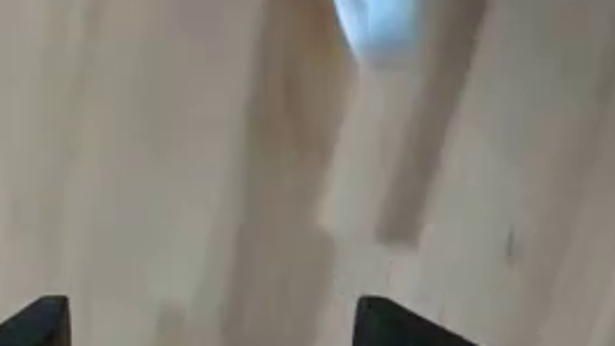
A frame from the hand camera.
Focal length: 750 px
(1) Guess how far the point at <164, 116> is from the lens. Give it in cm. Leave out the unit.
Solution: 31.3
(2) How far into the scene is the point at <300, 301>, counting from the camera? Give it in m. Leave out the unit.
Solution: 0.331
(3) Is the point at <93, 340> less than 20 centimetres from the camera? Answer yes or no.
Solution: no
